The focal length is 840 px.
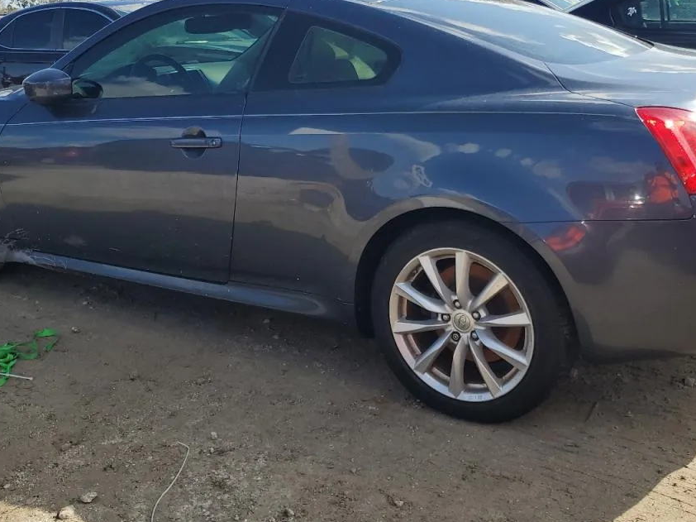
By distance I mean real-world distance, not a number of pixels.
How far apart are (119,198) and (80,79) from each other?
0.67 m

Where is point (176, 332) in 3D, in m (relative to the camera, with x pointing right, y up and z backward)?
(-0.80, -0.33, -3.98)

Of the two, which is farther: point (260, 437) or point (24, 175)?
point (24, 175)

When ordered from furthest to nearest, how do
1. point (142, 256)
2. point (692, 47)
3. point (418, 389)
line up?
point (692, 47) → point (142, 256) → point (418, 389)

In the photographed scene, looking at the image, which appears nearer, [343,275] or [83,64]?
[343,275]

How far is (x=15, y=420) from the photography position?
324cm

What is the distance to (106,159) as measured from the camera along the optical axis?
3.77 meters

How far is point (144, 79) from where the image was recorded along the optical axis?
3.83 metres

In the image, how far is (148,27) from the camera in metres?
3.82

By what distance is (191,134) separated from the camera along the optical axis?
11.5ft

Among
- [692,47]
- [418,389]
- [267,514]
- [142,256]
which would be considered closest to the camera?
[267,514]

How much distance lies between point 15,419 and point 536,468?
1.93 m

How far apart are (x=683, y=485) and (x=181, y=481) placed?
1591 millimetres

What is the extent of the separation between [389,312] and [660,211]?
104 cm

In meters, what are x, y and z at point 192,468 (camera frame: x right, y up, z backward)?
(-0.52, -0.69, -2.86)

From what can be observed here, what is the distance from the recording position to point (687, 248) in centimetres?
252

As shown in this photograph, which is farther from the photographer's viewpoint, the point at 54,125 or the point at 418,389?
the point at 54,125

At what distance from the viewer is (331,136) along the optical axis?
3130 millimetres

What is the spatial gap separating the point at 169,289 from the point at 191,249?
26cm

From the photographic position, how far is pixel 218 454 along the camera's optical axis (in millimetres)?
2936

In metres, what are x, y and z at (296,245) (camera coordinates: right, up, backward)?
(-0.20, 0.06, -3.30)

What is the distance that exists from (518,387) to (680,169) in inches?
35.9

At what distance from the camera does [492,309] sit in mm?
2949
